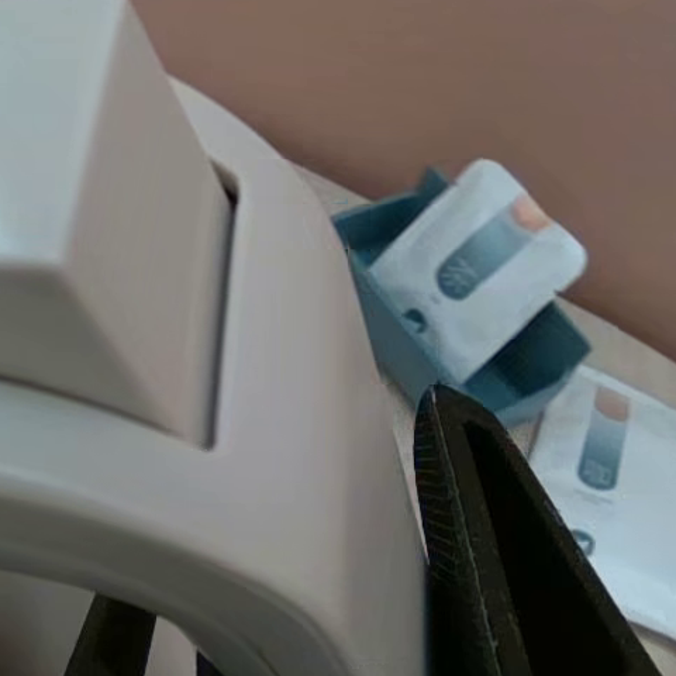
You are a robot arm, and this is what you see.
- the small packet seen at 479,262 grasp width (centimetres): 7.1
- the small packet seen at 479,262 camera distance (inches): 14.9
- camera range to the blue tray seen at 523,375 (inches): 15.6
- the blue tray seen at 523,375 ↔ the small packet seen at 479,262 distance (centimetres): 5.4
